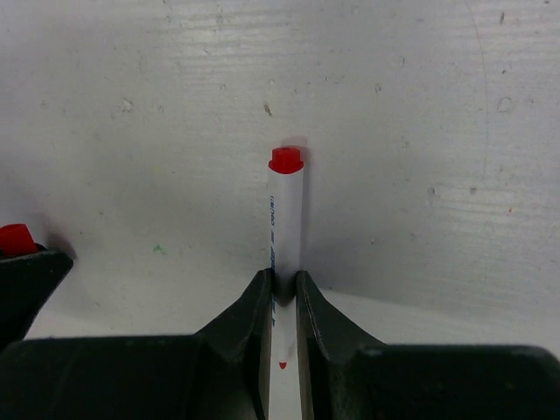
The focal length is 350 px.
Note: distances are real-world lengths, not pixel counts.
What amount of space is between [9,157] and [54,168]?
2.6cm

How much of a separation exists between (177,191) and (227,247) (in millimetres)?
33

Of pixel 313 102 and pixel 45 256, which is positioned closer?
pixel 313 102

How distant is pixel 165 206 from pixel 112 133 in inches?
1.51

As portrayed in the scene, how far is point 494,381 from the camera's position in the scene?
3.7 centimetres

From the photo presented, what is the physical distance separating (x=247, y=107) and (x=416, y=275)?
93 millimetres

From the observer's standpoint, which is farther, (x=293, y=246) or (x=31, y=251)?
(x=31, y=251)

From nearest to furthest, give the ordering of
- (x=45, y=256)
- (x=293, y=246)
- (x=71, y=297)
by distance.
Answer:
(x=293, y=246) < (x=45, y=256) < (x=71, y=297)

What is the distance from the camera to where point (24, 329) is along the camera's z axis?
161mm

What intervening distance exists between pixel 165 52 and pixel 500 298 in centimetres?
15.8

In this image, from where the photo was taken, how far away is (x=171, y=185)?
5.89 inches

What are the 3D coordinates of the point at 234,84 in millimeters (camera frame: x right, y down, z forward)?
(-19, -48, 125)

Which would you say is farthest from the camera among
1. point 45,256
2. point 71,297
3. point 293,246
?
point 71,297

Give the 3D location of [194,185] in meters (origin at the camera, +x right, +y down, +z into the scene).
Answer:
(-0.039, -0.013, 0.147)

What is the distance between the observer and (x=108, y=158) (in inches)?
5.99

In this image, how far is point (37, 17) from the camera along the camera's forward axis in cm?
13.3

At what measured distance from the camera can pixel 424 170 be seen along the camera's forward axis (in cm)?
12.0

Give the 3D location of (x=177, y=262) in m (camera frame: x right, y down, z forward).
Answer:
(-0.053, 0.023, 0.167)

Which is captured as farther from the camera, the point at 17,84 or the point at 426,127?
the point at 17,84

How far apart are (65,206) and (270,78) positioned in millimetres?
125

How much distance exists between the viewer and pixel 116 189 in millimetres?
158

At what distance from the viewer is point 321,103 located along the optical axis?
0.394 ft

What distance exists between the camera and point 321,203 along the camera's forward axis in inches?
5.33
